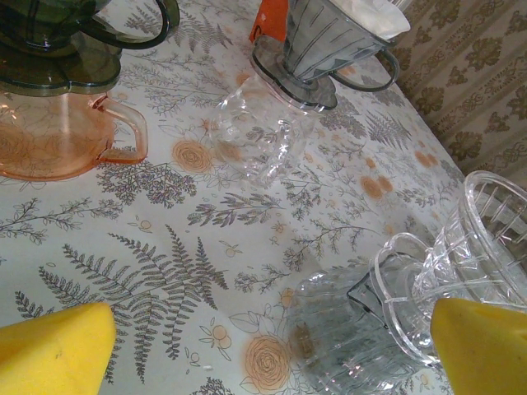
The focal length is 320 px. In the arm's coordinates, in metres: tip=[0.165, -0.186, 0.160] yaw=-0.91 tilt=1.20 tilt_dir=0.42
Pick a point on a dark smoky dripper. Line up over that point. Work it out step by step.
Dark smoky dripper: pixel (49, 58)
Spot straight below the gripper: (146, 388)
Gap right in the picture ≈ -0.107 m
Gap up in the picture ≈ 0.138 m
Picture right, in the arm's axes = (cos(yaw), sin(yaw)) = (cos(-0.91), sin(-0.91)) = (0.614, -0.790)
Picture up, in the arm's axes = (-sin(yaw), cos(yaw)) = (0.790, 0.614)
Move = gap right * picture right + gap up * picture up = -0.107 * (0.614, -0.790) + 0.138 * (0.790, 0.614) = (0.043, 0.169) m
Target = tip + move = (0.165, -0.186) + (0.043, 0.169) = (0.208, -0.017) m
Distance to move = sqrt(0.043^2 + 0.169^2) = 0.174 m
Lined up before moving (within 0.02 m)? 0.174 >= 0.02, so no
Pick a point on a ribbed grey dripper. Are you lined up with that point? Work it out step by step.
Ribbed grey dripper: pixel (317, 42)
Spot straight below the gripper: (146, 388)
Gap right in the picture ≈ 0.044 m
Gap up in the picture ≈ 0.213 m
Picture right, in the arm's axes = (cos(yaw), sin(yaw)) = (cos(-0.91), sin(-0.91)) = (0.614, -0.790)
Picture up, in the arm's axes = (-sin(yaw), cos(yaw)) = (0.790, 0.614)
Move = gap right * picture right + gap up * picture up = 0.044 * (0.614, -0.790) + 0.213 * (0.790, 0.614) = (0.195, 0.096) m
Target = tip + move = (0.165, -0.186) + (0.195, 0.096) = (0.360, -0.090) m
Distance to move = sqrt(0.195^2 + 0.096^2) = 0.217 m
Lined up (within 0.02 m)? 0.217 >= 0.02, so no
